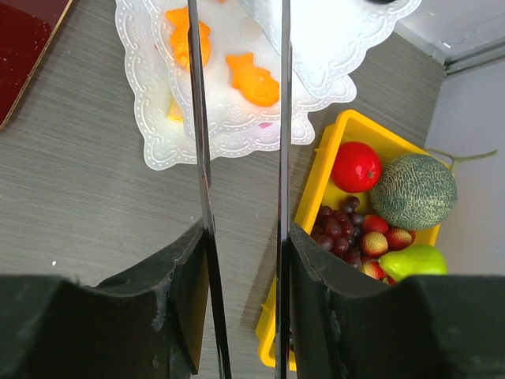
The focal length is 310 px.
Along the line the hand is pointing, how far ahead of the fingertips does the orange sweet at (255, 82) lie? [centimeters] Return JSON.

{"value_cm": 18.9}

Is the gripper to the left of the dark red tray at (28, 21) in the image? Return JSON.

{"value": false}

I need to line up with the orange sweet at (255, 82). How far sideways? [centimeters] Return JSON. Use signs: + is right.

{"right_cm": 0.3}

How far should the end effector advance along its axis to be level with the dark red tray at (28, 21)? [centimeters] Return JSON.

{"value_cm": 28.7}

